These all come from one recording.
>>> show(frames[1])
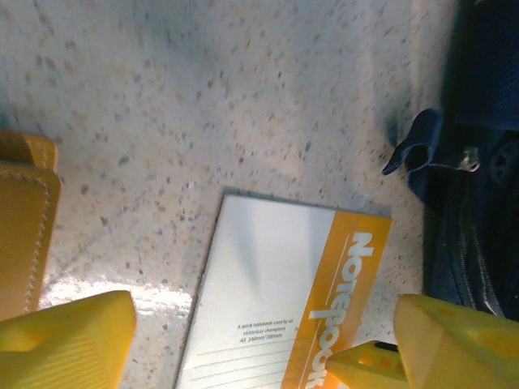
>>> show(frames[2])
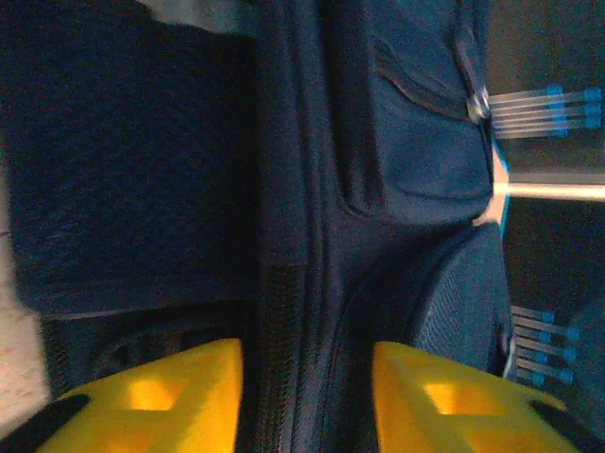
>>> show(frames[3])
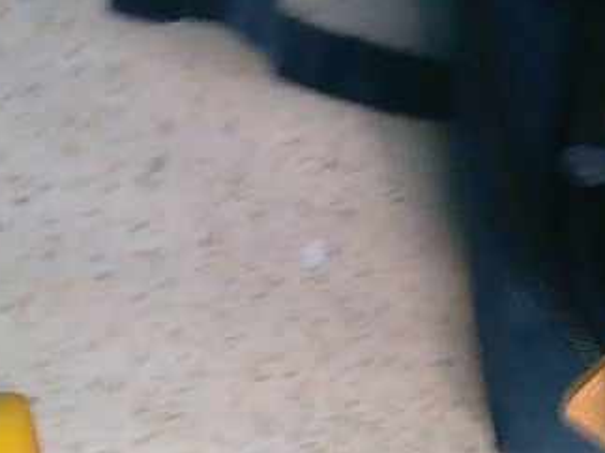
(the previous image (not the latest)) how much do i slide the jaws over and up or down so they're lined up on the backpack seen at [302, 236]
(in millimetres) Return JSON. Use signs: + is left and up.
{"left_mm": 1, "up_mm": 33}
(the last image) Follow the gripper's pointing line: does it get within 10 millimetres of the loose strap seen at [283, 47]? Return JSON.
{"value": false}
